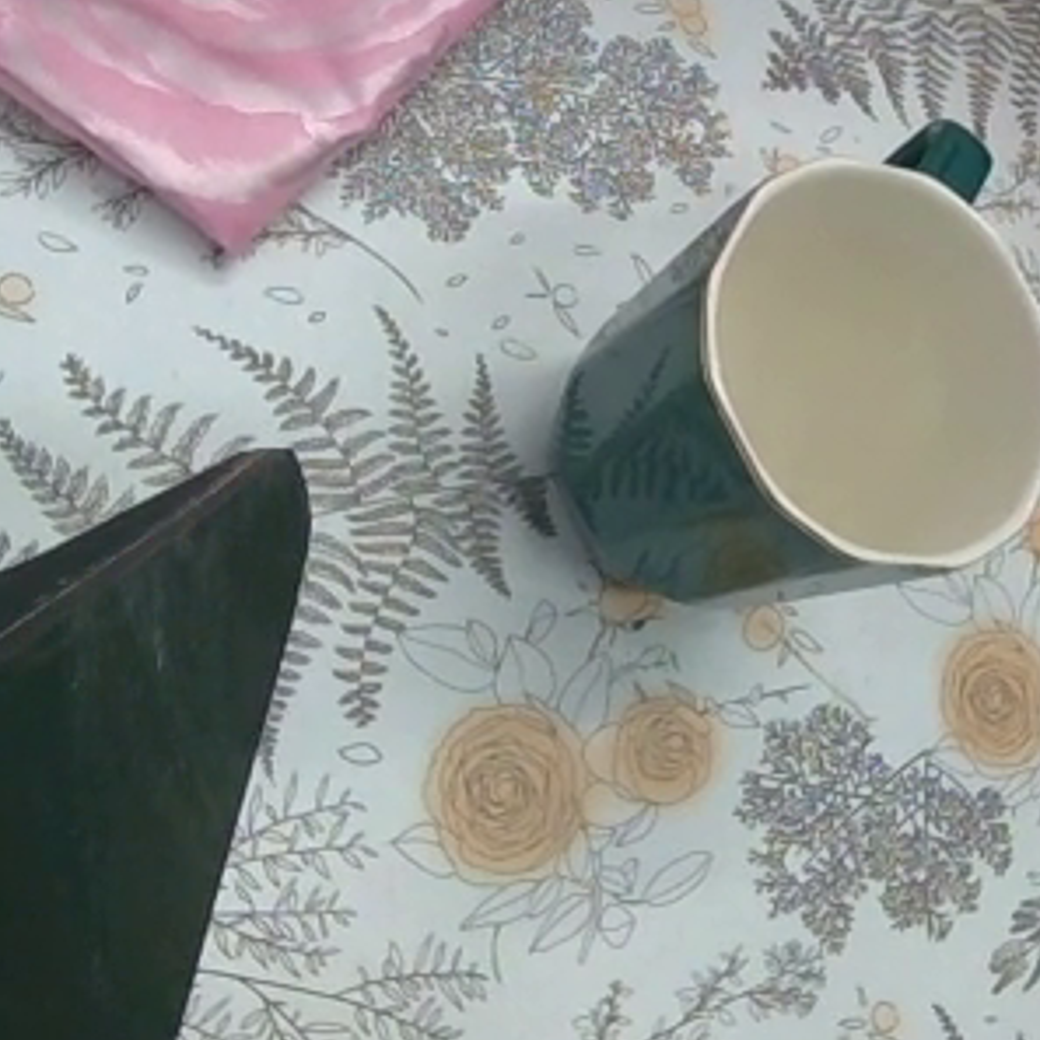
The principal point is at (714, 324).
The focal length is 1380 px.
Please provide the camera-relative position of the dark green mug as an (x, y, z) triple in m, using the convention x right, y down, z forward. [0.020, 0.016, 0.273]
